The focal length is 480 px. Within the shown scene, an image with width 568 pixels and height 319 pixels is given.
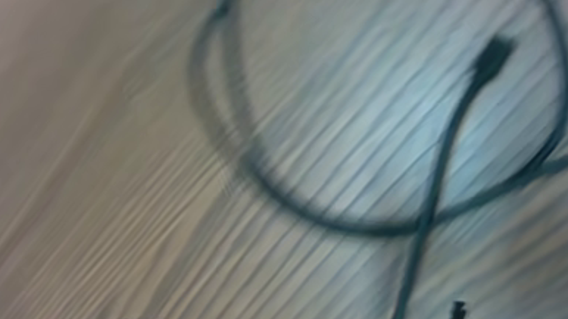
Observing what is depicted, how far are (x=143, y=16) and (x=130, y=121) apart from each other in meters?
0.07

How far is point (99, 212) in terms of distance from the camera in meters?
0.33

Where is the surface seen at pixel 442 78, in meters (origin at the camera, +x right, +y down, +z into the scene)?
(0.080, -0.041, 0.240)

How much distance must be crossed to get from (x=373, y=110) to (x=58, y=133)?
0.22m

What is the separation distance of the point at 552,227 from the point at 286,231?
136 millimetres

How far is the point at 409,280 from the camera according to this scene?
0.24 m

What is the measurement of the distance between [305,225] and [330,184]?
0.03 metres

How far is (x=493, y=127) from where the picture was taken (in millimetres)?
229

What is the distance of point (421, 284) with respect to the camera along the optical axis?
239 mm

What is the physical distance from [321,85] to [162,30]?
0.12 meters

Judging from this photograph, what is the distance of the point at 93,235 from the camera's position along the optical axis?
326 mm

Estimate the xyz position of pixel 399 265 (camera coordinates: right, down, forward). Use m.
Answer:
(0.060, 0.055, 0.244)

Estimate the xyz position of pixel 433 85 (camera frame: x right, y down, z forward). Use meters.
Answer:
(0.076, -0.037, 0.241)

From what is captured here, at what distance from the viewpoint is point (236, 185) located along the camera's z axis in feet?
0.93

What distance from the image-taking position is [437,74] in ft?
0.79

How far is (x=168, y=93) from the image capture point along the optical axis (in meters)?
0.31

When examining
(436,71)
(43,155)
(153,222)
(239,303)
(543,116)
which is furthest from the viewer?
(43,155)

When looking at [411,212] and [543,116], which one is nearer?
[543,116]

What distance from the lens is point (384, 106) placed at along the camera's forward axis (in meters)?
0.25

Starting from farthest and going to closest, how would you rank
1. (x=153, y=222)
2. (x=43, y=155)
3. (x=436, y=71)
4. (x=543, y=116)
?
1. (x=43, y=155)
2. (x=153, y=222)
3. (x=436, y=71)
4. (x=543, y=116)

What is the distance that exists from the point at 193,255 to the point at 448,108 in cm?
17.1

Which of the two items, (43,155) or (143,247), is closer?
(143,247)

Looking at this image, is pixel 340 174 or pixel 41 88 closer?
pixel 340 174
